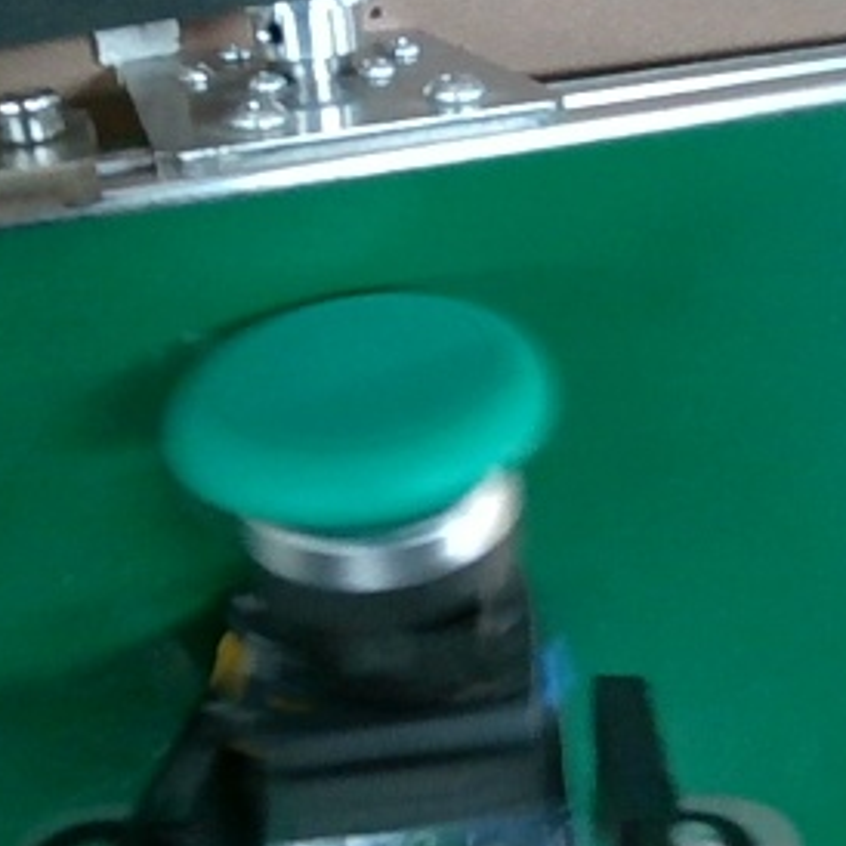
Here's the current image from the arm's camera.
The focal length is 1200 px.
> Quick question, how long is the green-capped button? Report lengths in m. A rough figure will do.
0.04 m or so.
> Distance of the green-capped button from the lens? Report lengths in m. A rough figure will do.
The depth is 0.13 m.
